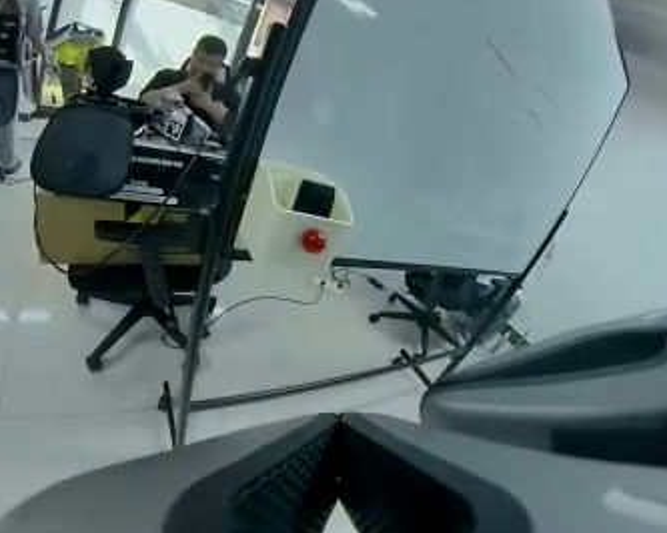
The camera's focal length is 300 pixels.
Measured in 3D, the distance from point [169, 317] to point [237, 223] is 86 cm.
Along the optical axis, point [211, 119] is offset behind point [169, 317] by 32 cm.
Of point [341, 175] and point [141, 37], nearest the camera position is point [341, 175].
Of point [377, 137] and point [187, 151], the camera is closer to point [377, 137].
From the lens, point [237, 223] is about 41 cm away.
